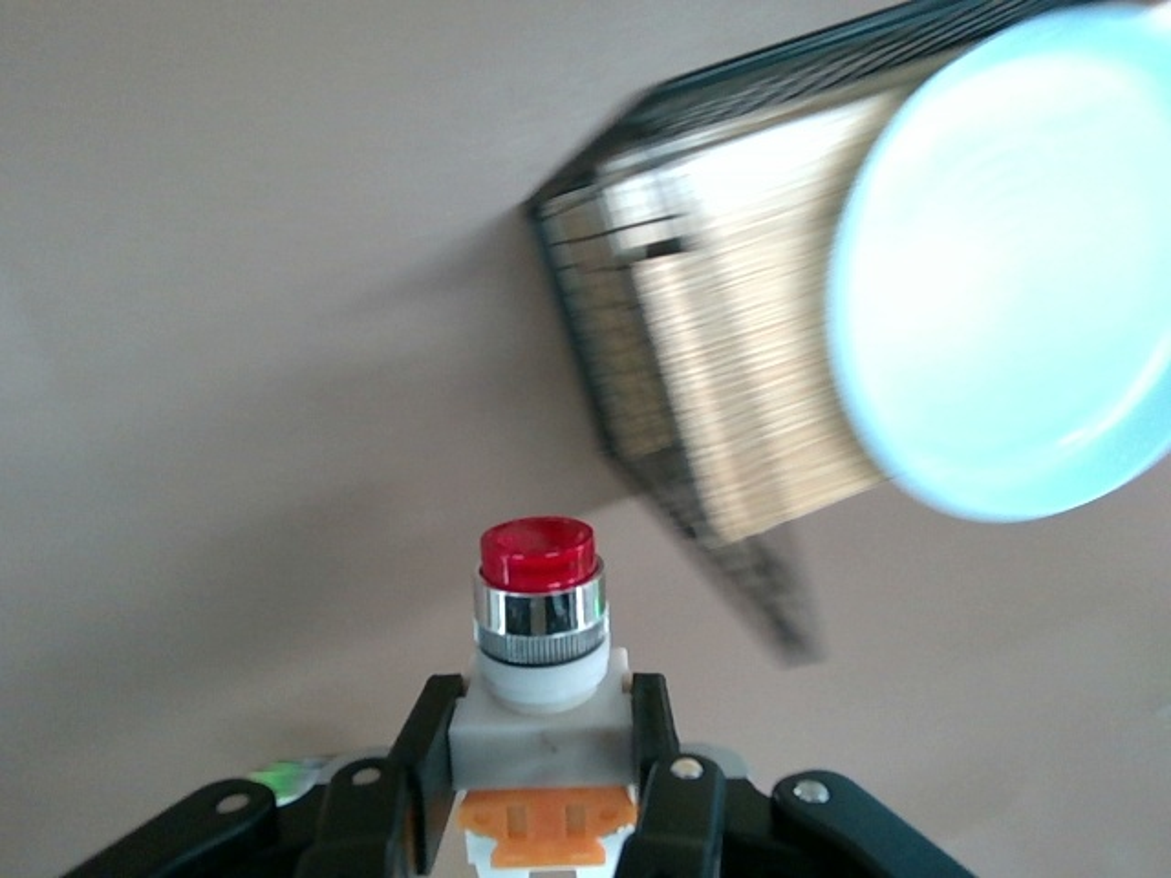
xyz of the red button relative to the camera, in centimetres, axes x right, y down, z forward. (-1.2, 2.2, 14.1)
